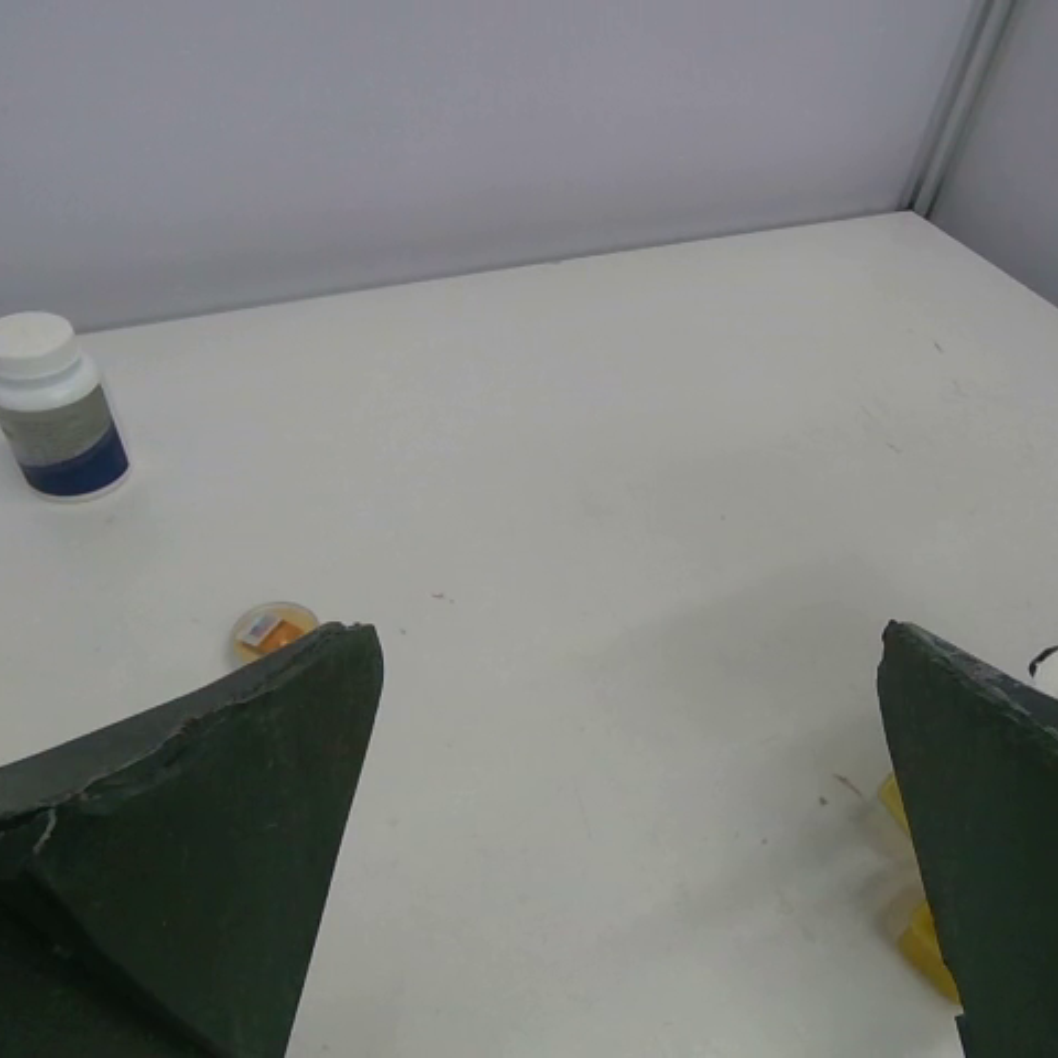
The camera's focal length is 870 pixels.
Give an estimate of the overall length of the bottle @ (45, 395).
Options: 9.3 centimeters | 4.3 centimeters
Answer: 9.3 centimeters
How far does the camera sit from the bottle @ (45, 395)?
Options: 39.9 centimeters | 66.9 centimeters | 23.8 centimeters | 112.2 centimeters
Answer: 39.9 centimeters
